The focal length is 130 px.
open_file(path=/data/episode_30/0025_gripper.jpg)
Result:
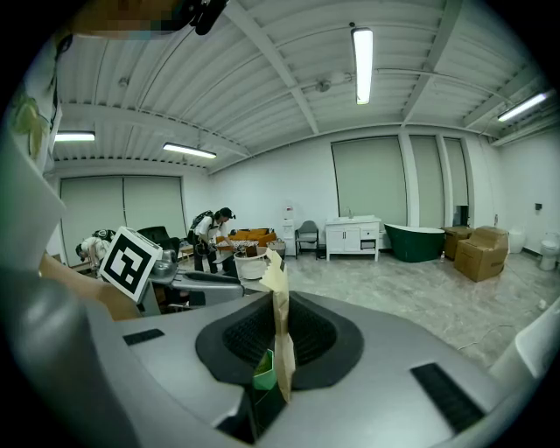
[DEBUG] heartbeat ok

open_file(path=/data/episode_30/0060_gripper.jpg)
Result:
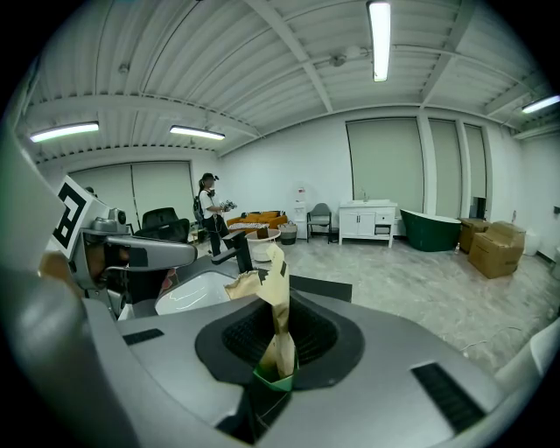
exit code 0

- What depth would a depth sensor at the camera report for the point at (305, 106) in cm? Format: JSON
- {"answer_cm": 238}
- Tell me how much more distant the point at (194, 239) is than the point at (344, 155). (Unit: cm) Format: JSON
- {"answer_cm": 99}
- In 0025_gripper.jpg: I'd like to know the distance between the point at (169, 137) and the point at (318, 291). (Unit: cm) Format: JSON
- {"answer_cm": 430}
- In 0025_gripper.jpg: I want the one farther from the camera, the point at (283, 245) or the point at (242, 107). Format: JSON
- {"answer": "point at (283, 245)"}
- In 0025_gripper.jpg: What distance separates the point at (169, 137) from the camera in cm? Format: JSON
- {"answer_cm": 215}
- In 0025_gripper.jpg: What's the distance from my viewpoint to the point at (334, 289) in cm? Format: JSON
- {"answer_cm": 175}
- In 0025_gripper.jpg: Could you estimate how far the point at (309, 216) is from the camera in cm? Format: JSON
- {"answer_cm": 336}
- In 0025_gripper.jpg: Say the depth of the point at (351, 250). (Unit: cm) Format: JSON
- {"answer_cm": 251}
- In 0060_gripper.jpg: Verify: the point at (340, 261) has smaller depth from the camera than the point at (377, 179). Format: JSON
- {"answer": true}
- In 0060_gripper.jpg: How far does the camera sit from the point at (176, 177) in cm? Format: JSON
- {"answer_cm": 349}
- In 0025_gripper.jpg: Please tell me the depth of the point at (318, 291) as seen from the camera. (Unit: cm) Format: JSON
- {"answer_cm": 176}
